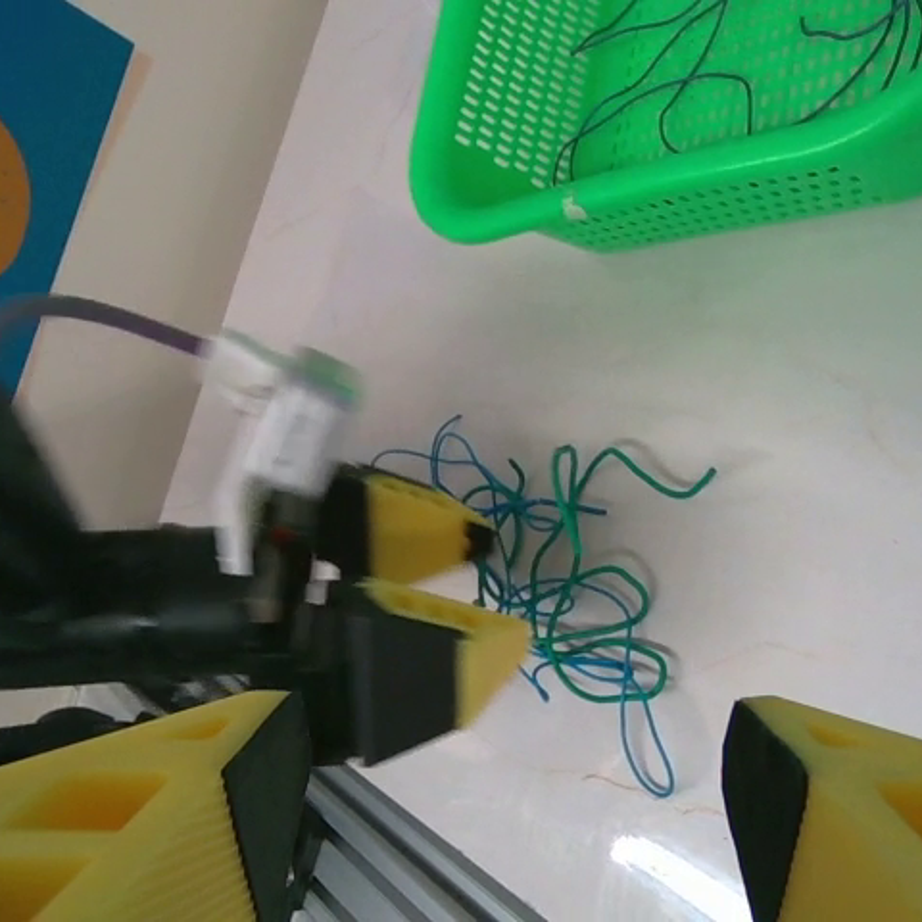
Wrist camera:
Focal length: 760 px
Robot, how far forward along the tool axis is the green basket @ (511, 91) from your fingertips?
The approach depth from the fingertips to the green basket @ (511, 91) is about 36.2 centimeters.

